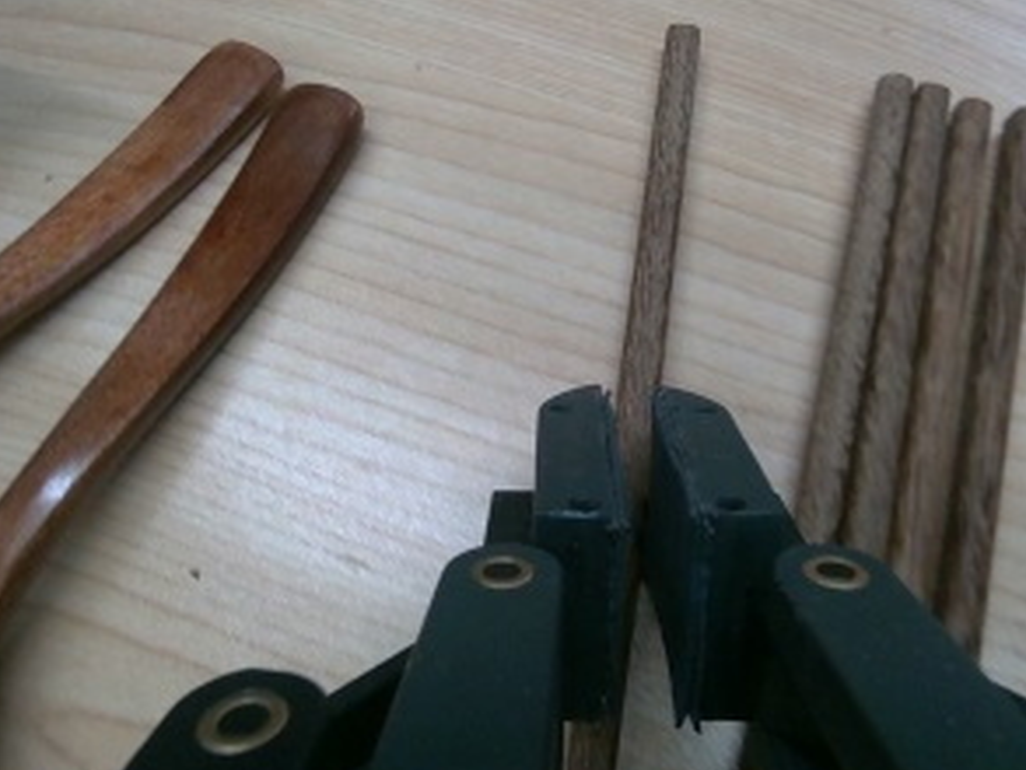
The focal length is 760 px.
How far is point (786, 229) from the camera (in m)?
0.141
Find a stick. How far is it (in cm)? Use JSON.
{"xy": [642, 351], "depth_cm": 11.7}
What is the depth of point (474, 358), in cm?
12.7
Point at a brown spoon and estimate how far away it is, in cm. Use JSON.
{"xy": [215, 106], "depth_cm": 14.1}
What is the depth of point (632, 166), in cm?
14.6
